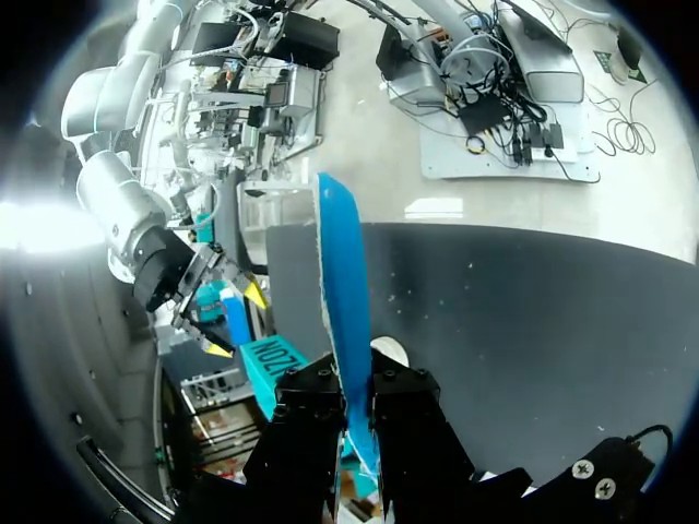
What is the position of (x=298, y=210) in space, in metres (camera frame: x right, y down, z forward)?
(-0.528, -0.538, 2.004)

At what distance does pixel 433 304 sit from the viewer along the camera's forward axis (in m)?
0.30

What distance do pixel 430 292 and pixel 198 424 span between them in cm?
468.2

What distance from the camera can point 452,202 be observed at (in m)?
0.96

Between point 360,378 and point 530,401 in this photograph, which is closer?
point 360,378

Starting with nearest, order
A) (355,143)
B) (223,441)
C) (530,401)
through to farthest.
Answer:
(530,401), (355,143), (223,441)

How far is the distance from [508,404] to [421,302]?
0.20 metres

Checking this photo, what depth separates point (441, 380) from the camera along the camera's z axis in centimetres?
29.9

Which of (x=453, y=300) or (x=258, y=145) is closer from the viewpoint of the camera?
(x=453, y=300)

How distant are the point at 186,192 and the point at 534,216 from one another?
1.82 m

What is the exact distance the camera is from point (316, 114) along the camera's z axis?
153.7cm

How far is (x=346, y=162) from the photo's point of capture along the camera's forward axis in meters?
1.46

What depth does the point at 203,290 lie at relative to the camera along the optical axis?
1711 millimetres

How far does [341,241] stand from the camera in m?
0.07

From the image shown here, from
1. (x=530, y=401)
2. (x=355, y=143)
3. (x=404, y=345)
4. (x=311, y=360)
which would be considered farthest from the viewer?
(x=355, y=143)

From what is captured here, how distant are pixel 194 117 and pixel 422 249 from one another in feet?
13.11

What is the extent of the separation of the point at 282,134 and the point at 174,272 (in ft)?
7.25

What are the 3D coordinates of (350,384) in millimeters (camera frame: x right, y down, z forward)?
(-3, 44, 81)

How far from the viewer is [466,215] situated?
92.3 centimetres

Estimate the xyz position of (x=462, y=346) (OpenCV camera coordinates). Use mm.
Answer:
(138, 101, 269)

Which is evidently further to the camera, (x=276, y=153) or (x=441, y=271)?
(x=276, y=153)

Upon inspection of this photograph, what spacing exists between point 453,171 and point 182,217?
1.53 m

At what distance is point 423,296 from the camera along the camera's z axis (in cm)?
30.9
